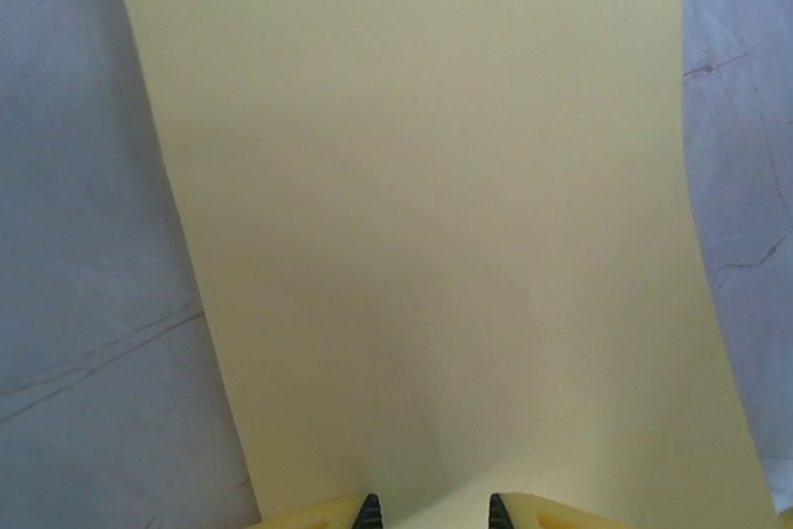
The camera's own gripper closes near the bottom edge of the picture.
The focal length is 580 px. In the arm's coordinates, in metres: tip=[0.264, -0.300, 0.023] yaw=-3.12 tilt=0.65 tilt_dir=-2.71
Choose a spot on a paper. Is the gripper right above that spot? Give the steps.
Paper: at (423, 155)
Where the gripper would land: (412, 507)
Error right in the picture ≈ 0.001 m
Error up in the picture ≈ 0.058 m
Picture right, in the arm's axes = (cos(yaw), sin(yaw)) = (cos(-3.12), sin(-3.12)) = (-1.000, -0.022)
Picture up, in the arm's axes = (-sin(yaw), cos(yaw)) = (0.022, -1.000)
Move = error right · picture right + error up · picture up = 0.001 · (-1.000, -0.022) + 0.058 · (0.022, -1.000) = (0.000, -0.058) m
Target = tip + move = (0.264, -0.300) + (0.000, -0.058) = (0.264, -0.358) m
Distance to move = √(0.000² + (-0.058)²) = 0.058 m
Lined up (within 0.02 m)? 0.058 ≥ 0.02, so no
